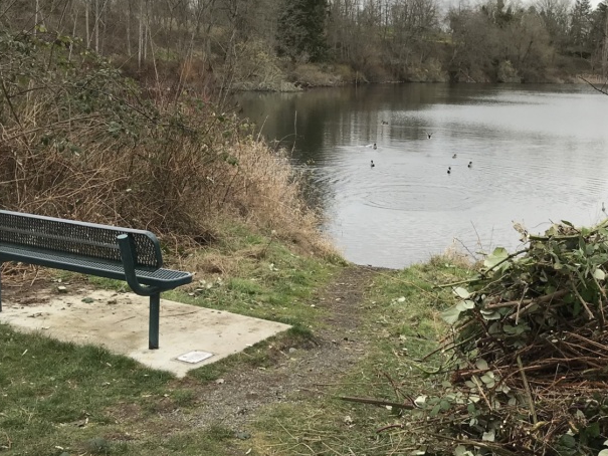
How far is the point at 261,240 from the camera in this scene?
9.51m

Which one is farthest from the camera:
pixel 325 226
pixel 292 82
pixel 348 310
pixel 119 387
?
pixel 292 82

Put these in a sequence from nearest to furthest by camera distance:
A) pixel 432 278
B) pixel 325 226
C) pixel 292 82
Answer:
pixel 432 278 → pixel 325 226 → pixel 292 82

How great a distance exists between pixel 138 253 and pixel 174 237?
343cm

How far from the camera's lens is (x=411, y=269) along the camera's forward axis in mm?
10032

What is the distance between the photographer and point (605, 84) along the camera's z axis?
15.3ft

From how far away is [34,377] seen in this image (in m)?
4.66

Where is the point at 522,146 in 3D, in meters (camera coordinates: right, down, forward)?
(8.93, -3.36, 28.80)

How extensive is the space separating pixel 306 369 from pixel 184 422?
1.18 m

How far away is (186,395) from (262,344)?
99 centimetres

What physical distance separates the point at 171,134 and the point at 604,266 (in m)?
6.99

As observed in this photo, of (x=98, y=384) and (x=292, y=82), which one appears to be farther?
(x=292, y=82)

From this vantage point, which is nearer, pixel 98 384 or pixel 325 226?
pixel 98 384

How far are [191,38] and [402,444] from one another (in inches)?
349

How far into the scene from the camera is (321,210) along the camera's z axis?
55.6 ft

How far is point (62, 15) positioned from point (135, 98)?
352cm

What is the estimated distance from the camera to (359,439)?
3955 millimetres

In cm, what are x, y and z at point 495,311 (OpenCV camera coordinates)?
(74, 32, 271)

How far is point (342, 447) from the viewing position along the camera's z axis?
3.86m

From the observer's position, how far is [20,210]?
779cm

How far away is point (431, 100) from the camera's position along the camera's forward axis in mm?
52460

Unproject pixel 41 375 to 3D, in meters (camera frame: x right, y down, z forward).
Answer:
(-1.60, 0.91, 4.68)

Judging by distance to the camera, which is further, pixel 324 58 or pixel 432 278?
pixel 324 58
